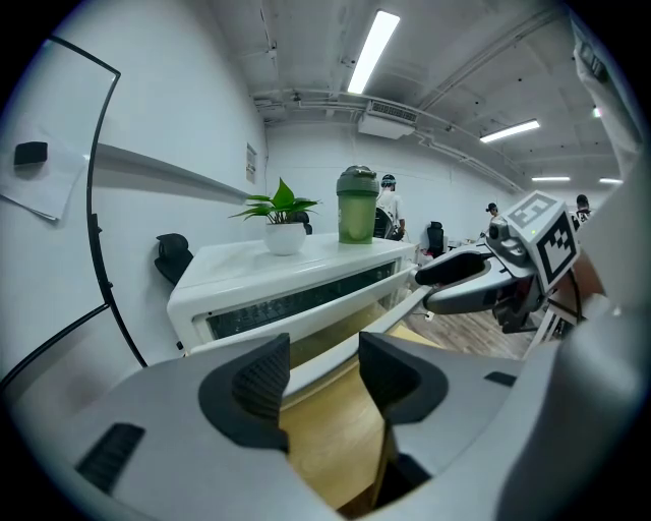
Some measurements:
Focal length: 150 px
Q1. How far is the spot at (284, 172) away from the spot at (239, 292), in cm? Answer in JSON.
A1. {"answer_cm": 330.1}

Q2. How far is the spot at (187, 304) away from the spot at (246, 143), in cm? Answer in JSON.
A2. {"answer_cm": 261.1}

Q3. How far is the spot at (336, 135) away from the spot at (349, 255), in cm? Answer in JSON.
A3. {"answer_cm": 355.6}

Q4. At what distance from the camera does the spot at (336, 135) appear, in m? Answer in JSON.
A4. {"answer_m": 2.701}

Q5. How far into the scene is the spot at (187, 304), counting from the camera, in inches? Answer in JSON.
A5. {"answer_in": 3.8}

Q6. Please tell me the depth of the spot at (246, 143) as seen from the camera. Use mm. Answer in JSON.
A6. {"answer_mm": 1791}

